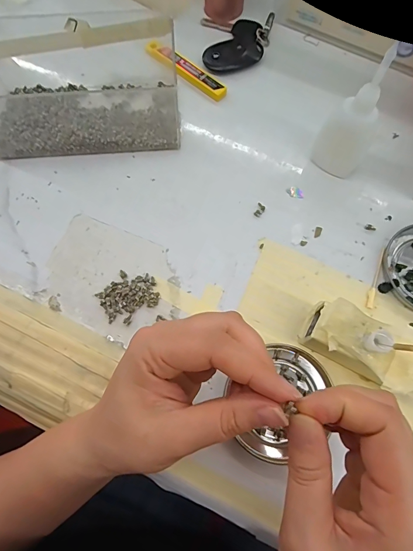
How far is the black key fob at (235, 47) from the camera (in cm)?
37.0
